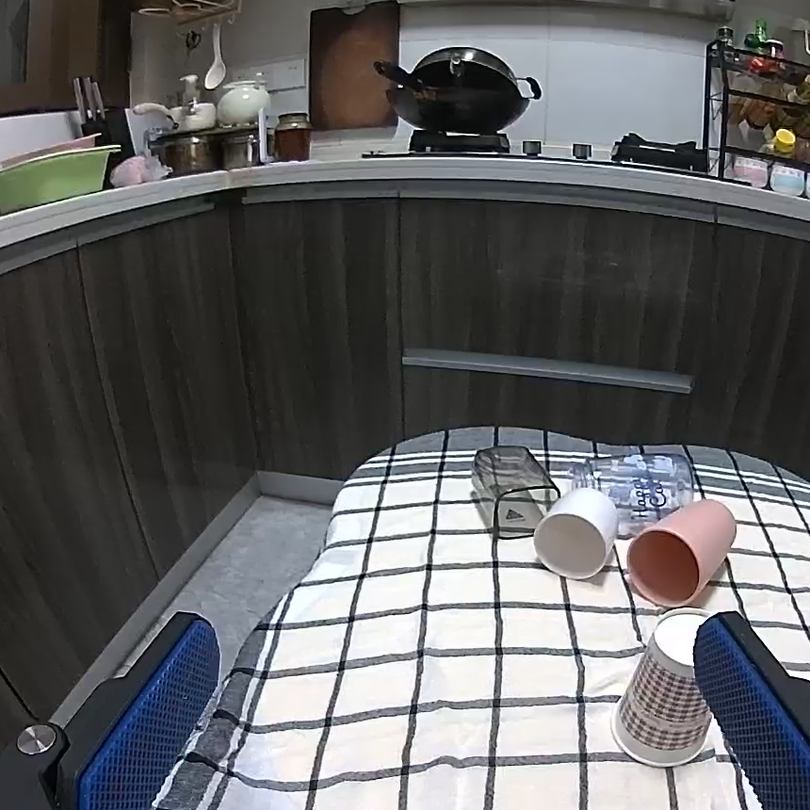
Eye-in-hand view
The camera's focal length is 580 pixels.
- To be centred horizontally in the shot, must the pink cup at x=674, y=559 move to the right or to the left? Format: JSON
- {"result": "left"}
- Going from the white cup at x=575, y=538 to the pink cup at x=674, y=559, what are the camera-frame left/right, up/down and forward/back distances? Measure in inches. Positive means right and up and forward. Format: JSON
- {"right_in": 3.6, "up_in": -0.8, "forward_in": -0.3}
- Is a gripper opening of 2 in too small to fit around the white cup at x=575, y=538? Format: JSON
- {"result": true}
